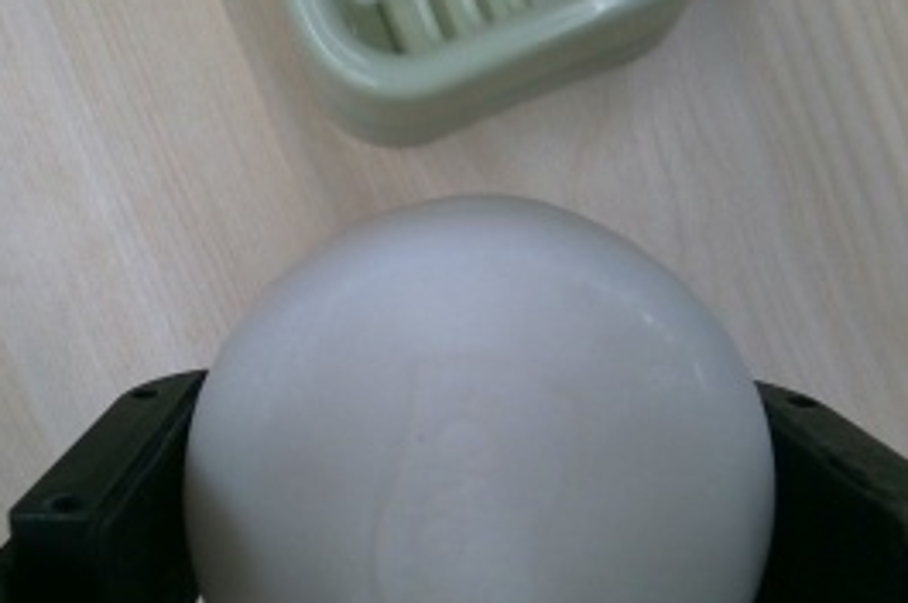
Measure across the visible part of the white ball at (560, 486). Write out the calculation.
True size ~ 6.0 cm
Edges: (186, 486), (772, 486)
Size in the image = 772 - 186 = 586 px
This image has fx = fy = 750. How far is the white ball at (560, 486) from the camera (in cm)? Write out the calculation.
Distance = focal length * true size / size in the image = 750 * 6.0 / 586 = 7.7 cm
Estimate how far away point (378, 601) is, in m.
0.07
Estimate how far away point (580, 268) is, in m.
0.07
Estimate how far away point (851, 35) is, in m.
0.17
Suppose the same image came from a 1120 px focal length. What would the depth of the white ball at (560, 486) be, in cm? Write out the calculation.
Distance = focal length * true size / size in the image = 1120 * 6.0 / 586 = 11.5 cm
